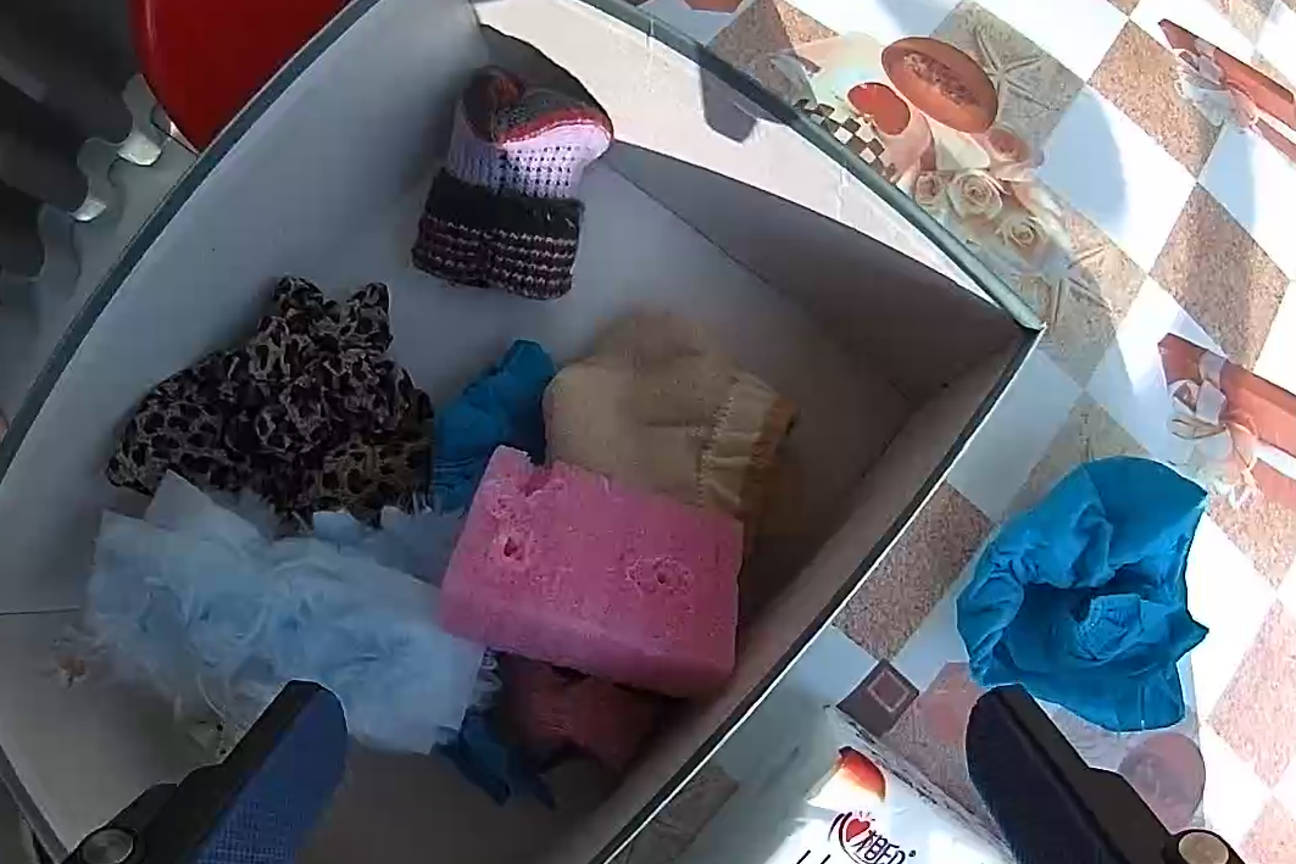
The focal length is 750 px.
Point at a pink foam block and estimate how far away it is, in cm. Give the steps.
Location: (580, 572)
Opposite edges: (461, 536), (736, 615)
Size in pixels = √((736 - 461)² + (615 - 536)²) = 286 px
True size ≈ 6.9 cm
Depth = focal length · true size / size in pixels = 750 · 6.9 / 286 = 18.1 cm
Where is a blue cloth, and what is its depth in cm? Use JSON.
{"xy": [1074, 598], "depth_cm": 21.3}
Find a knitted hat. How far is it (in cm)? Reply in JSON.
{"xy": [506, 213], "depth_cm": 21.8}
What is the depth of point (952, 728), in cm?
24.2
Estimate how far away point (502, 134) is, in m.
0.198
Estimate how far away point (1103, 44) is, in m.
0.258
